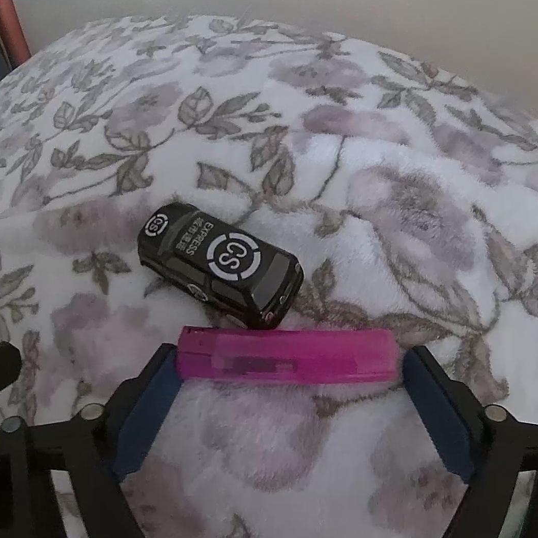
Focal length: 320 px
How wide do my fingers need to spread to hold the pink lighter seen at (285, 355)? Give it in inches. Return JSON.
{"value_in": 0.8}
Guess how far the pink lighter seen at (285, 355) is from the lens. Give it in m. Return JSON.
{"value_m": 0.106}
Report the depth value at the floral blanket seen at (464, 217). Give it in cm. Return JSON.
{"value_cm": 14.2}
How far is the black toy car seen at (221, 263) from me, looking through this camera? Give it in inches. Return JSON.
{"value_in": 4.2}
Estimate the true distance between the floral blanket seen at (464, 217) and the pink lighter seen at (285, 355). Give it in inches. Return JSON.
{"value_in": 4.4}
